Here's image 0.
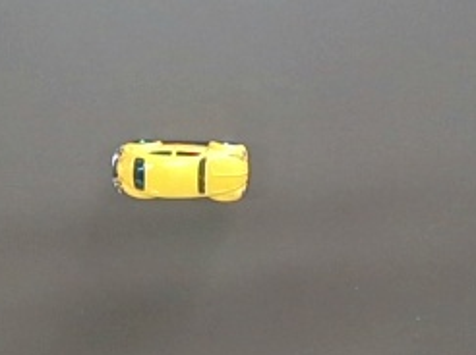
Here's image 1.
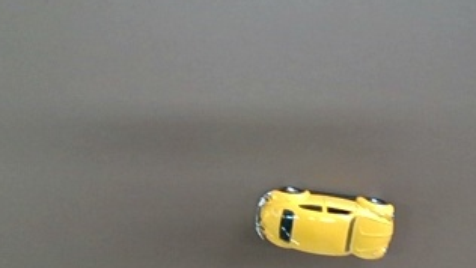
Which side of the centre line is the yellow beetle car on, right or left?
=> right
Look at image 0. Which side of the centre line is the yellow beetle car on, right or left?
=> left
